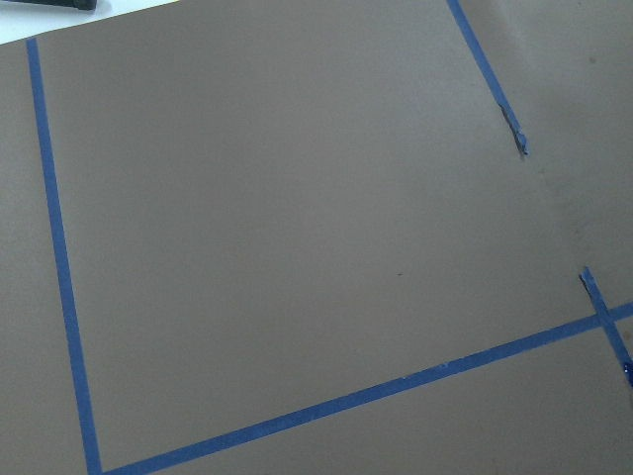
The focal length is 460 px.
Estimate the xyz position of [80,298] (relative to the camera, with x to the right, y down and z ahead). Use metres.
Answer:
(-0.189, 0.047, 0.368)

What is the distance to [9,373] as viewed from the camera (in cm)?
35.1

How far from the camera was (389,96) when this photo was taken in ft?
1.38

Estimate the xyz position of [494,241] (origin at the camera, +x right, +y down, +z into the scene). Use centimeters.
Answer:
(14.6, 0.2, 38.1)

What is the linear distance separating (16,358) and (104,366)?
0.228 feet

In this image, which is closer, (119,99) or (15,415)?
(15,415)

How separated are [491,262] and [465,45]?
0.21 meters

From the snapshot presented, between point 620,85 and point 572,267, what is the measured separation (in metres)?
0.19

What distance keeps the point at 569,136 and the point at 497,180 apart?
81 mm

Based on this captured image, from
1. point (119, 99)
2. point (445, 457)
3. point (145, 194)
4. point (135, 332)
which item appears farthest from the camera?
point (119, 99)

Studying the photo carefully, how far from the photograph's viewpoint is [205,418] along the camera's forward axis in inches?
13.48

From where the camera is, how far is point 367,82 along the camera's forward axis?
1.389 ft

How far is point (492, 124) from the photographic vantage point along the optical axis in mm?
411

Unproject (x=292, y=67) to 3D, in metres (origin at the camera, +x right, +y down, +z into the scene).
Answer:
(-0.023, -0.160, 0.428)

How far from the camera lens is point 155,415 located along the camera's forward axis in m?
0.34

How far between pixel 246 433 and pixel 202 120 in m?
0.27

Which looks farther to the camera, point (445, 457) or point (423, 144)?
point (423, 144)

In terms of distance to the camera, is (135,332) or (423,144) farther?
(423,144)

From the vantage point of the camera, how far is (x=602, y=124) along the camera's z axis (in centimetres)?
41.1

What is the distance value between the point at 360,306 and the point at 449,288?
0.240ft

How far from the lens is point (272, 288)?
370mm

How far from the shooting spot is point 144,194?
39.3 centimetres

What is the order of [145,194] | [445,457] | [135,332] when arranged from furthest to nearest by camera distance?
[145,194], [135,332], [445,457]
